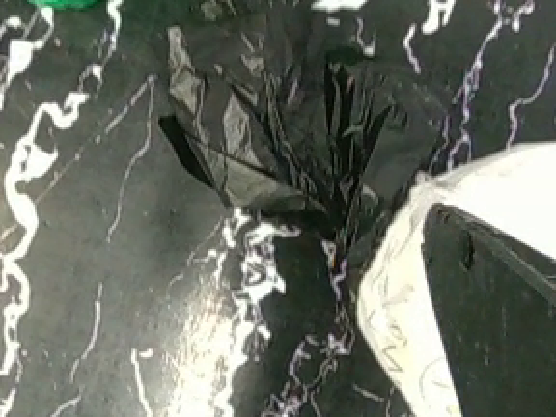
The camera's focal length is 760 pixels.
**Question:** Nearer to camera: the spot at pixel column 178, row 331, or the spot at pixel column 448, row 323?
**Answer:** the spot at pixel column 448, row 323

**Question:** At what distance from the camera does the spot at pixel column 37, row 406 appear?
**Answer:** 16 in

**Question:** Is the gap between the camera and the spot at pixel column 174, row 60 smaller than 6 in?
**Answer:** no

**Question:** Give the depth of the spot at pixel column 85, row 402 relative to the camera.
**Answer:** 16 in

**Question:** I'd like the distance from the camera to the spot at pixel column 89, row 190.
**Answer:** 16 in

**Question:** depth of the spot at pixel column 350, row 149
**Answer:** 15 in

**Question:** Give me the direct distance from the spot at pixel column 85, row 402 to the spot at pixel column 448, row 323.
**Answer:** 12 in

